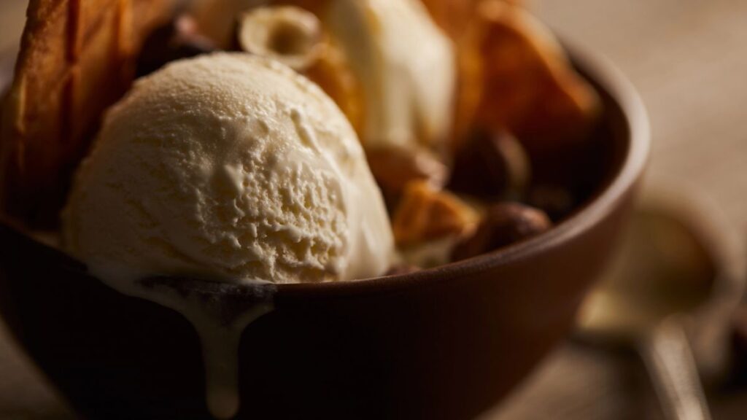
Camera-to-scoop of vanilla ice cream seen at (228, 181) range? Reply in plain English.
The scoop of vanilla ice cream seen at (228, 181) has a depth from the camera of 21.1 cm.

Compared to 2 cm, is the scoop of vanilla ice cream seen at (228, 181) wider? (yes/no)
yes

